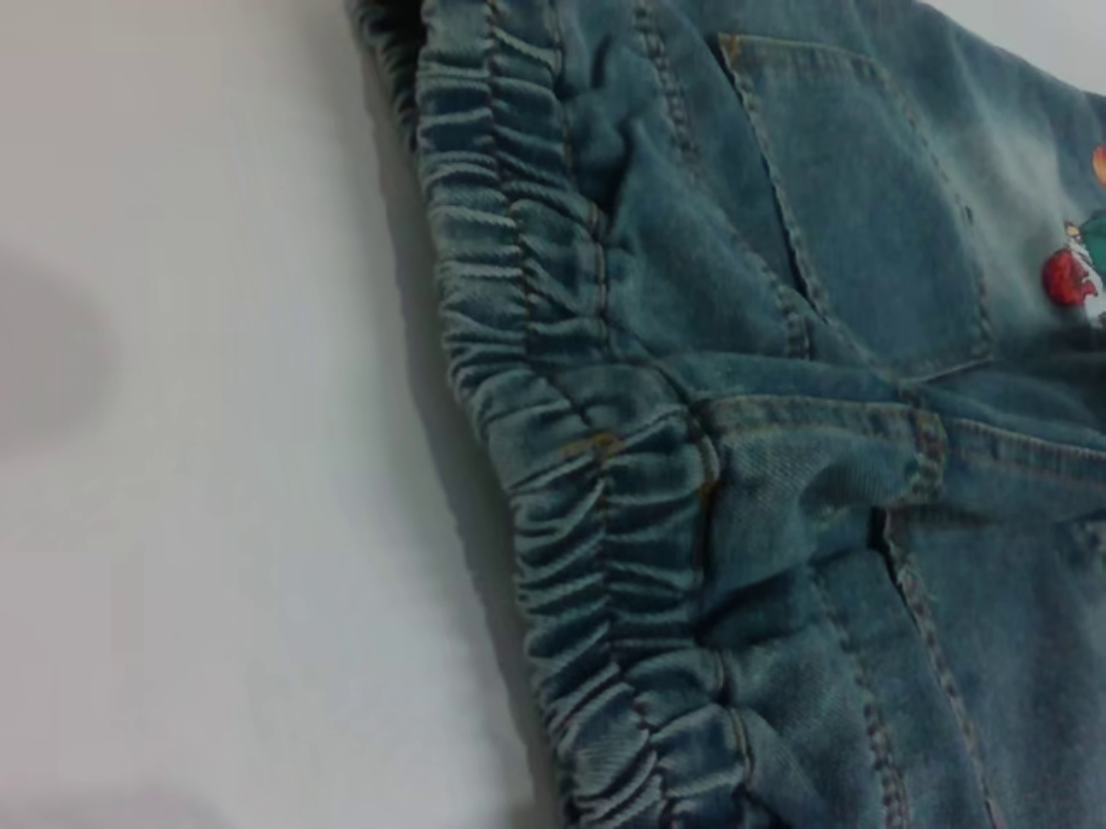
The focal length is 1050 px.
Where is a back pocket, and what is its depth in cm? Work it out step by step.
Pixel: (873, 215)
Edges: (816, 45), (928, 375)
Apparent size = sqrt((928 - 816)**2 + (375 - 45)**2) = 348 px
Real size ~ 12.4 cm
Depth = focal length * real size / apparent size = 1050 * 12.4 / 348 = 37.4 cm
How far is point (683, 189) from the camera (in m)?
0.29
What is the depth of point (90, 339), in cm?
20.4
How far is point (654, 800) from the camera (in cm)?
21.6
